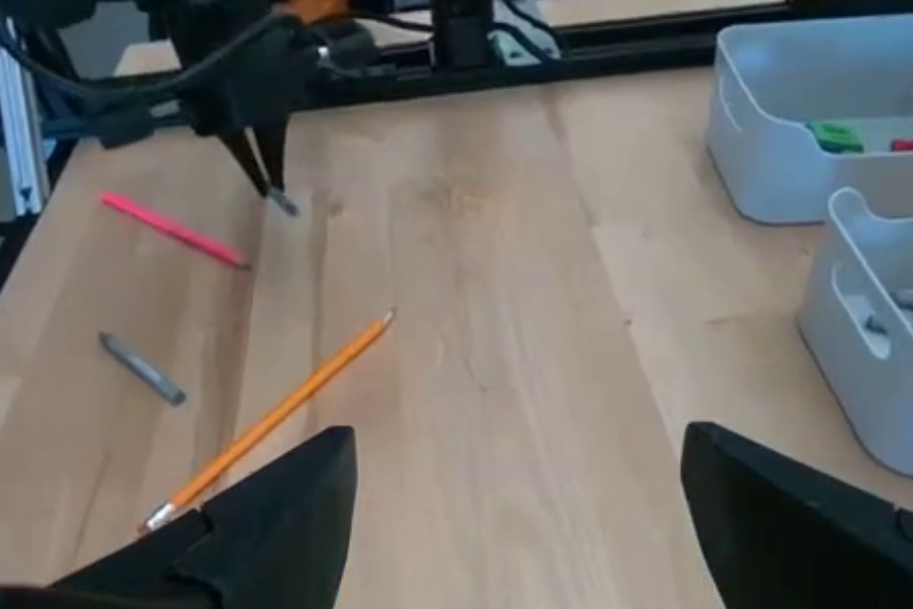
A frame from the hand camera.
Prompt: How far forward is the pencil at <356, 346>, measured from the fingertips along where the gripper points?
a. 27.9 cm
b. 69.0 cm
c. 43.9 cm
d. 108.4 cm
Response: a

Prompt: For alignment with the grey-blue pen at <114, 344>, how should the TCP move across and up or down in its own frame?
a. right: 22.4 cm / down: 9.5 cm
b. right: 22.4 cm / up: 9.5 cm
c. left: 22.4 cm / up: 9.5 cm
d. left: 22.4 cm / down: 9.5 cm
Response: d

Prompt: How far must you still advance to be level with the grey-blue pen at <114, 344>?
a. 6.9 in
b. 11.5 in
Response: b

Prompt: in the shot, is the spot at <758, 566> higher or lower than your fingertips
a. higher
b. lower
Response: b

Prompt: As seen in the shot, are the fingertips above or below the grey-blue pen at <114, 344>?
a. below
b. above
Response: a

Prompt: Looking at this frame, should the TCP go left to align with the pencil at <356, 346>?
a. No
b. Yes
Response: b

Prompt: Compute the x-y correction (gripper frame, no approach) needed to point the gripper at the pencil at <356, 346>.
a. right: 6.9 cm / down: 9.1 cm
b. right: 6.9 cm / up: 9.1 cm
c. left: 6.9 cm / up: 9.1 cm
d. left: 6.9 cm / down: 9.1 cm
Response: d

